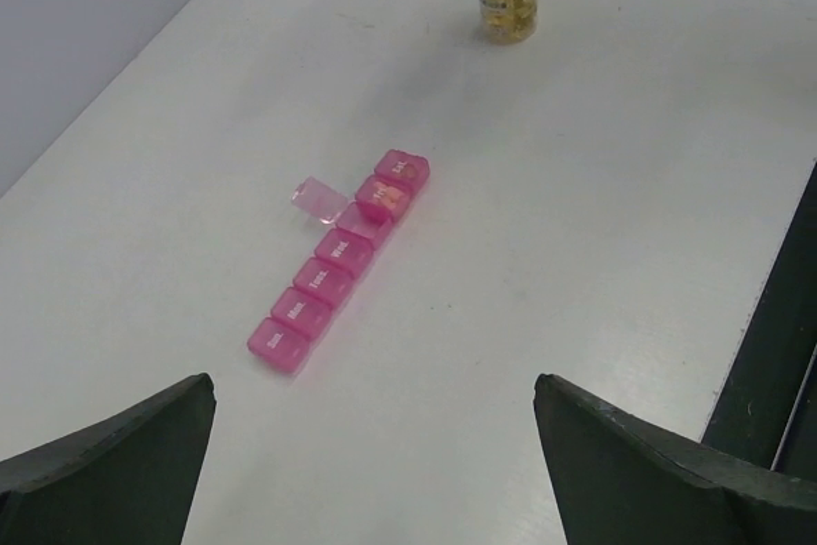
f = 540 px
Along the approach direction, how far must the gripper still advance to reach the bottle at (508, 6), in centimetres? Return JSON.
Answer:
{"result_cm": 42.3}
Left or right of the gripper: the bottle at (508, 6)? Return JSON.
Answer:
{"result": "right"}
